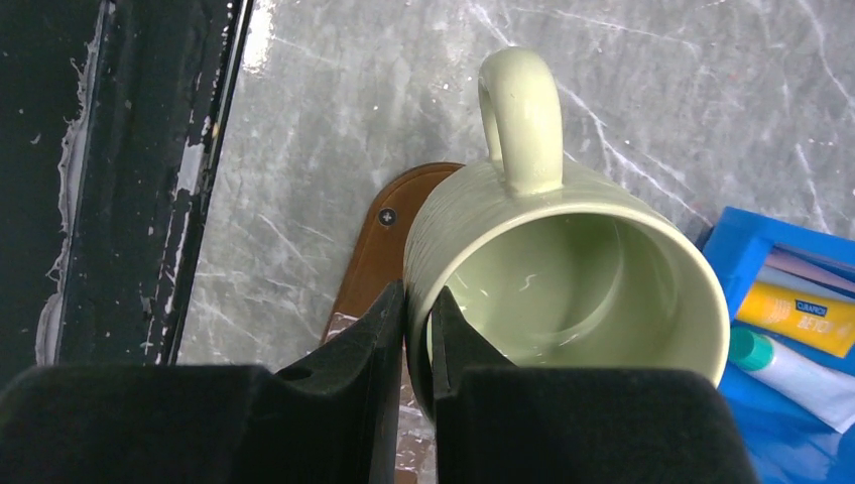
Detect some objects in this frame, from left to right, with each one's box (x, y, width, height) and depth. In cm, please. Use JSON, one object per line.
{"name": "brown wooden board", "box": [322, 162, 140, 322], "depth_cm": 26.2}
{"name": "blue plastic bin", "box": [703, 207, 152, 277], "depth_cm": 32.0}
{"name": "white tube", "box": [728, 328, 127, 106], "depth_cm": 33.2}
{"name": "yellow tube", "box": [736, 281, 119, 76], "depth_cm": 31.9}

